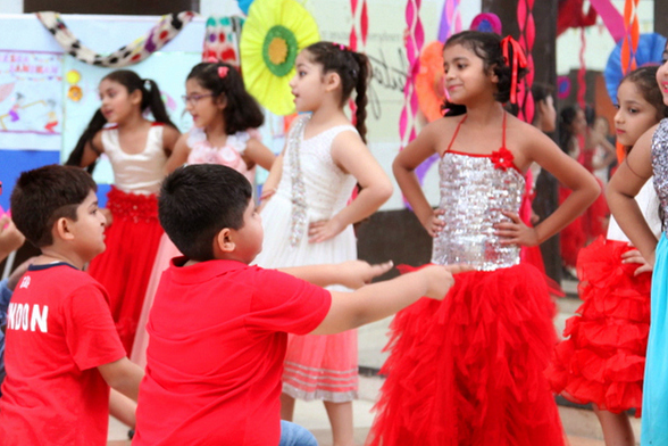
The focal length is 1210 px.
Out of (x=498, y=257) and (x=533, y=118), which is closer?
(x=498, y=257)

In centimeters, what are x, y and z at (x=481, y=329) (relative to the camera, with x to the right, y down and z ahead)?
(43, 31, 355)

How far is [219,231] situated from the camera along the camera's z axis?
252cm

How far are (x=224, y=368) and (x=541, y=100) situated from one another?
3323 millimetres

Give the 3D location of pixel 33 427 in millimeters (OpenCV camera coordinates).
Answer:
(-728, 494, 2900)

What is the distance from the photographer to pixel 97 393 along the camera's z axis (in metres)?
2.99

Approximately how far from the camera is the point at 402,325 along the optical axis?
145 inches

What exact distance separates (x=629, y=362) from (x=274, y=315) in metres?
1.26

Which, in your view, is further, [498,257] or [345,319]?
[498,257]

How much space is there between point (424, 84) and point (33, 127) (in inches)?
80.6

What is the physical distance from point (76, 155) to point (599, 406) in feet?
9.56

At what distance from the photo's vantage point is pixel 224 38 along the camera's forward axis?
20.4 ft

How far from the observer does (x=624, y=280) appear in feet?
11.2

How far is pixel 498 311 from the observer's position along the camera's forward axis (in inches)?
141

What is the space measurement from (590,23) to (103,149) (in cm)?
222

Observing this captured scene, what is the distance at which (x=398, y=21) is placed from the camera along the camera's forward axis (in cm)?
630

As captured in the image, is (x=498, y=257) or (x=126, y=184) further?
(x=126, y=184)

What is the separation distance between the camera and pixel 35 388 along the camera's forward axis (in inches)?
115

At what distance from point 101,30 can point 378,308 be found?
4.32 meters

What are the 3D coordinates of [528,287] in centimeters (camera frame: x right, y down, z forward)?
(59, 19, 366)

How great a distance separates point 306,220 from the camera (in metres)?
4.31

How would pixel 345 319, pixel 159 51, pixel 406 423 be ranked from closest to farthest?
pixel 345 319 < pixel 406 423 < pixel 159 51

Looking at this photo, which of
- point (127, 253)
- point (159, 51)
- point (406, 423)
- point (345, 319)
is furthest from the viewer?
point (159, 51)
